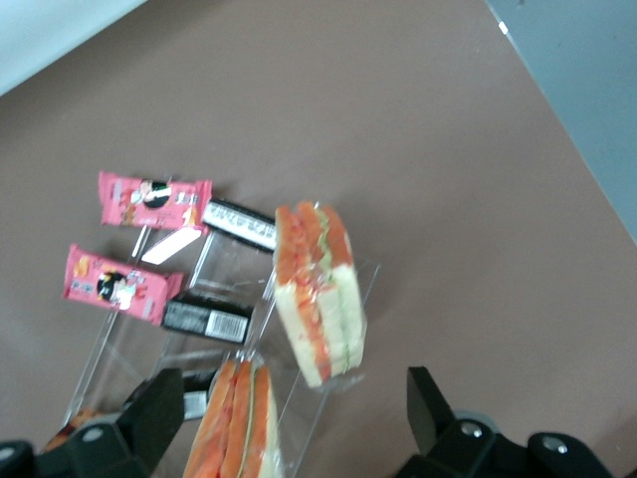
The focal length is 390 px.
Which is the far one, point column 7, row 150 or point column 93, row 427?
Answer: Point column 7, row 150.
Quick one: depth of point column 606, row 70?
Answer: Approximately 137.4 cm.
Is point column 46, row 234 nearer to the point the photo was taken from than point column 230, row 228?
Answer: No.
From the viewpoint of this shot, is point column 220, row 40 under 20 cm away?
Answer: No.
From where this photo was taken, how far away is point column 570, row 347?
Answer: Approximately 51.0 cm.
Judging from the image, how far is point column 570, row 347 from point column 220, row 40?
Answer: Approximately 60.0 cm.
